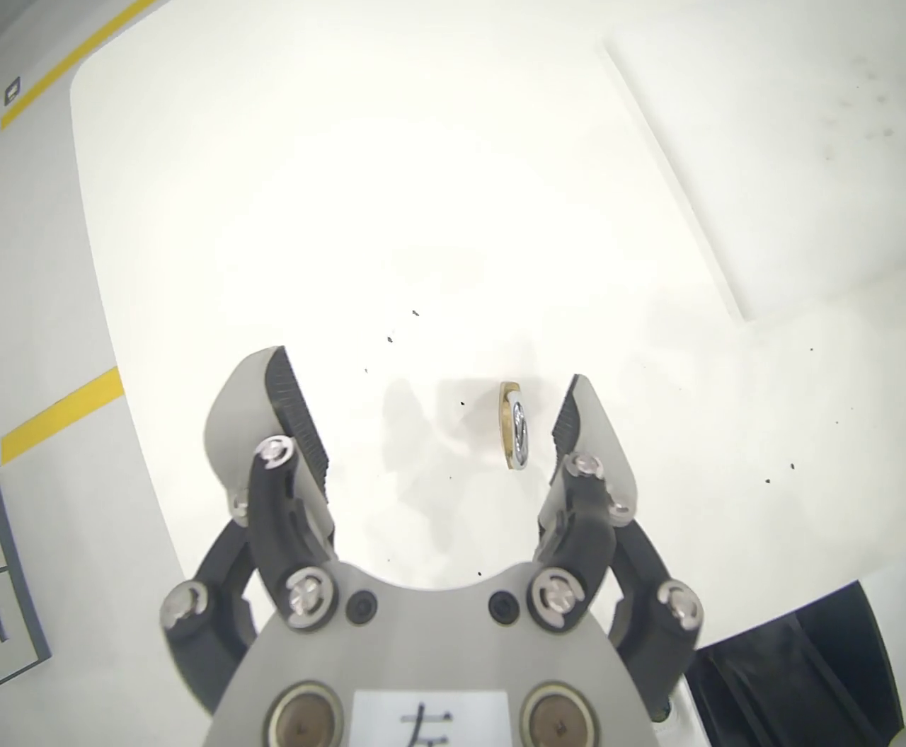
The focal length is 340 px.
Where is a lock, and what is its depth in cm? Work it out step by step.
Pixel: (512, 423)
Opposite edges: (509, 382), (518, 470)
Span in the image = √((518 − 509)² + (470 − 382)²) = 88 px
Real span ≈ 5.1 cm
Distance from the camera = focal length × real span / span in the image = 340 × 5.1 / 88 = 19.7 cm
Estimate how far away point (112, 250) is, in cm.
25.2
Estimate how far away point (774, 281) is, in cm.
19.0
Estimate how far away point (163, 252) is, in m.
0.246
